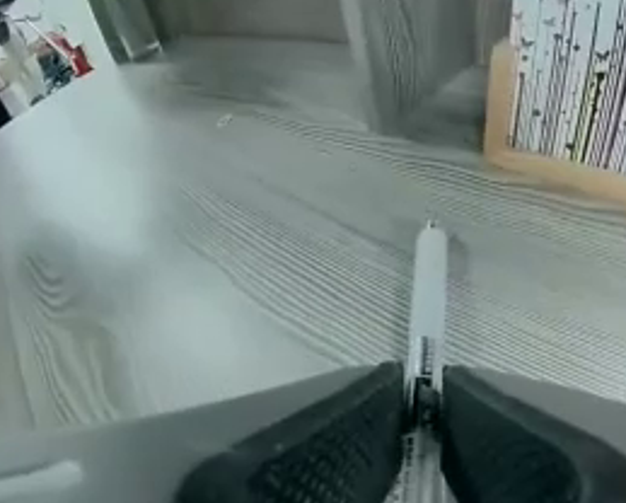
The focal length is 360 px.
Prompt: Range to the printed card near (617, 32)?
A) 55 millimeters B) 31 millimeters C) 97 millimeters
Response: C

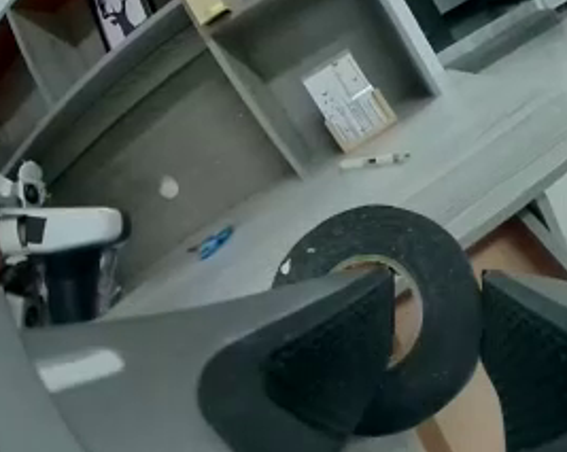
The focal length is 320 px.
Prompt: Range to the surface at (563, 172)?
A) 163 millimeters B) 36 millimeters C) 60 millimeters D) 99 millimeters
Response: A

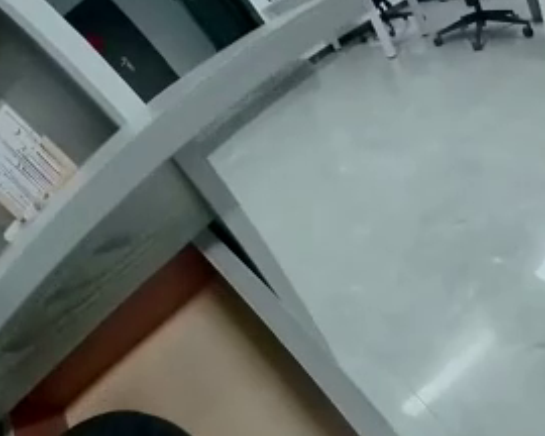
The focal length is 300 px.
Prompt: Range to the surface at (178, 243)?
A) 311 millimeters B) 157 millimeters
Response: B

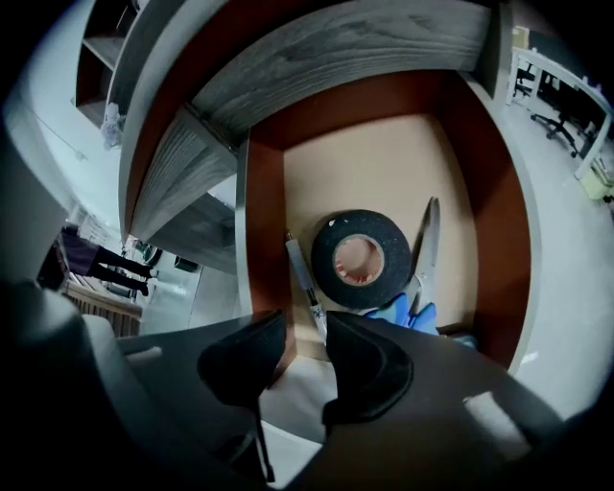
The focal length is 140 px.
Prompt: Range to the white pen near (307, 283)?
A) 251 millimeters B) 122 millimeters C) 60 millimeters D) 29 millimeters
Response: B

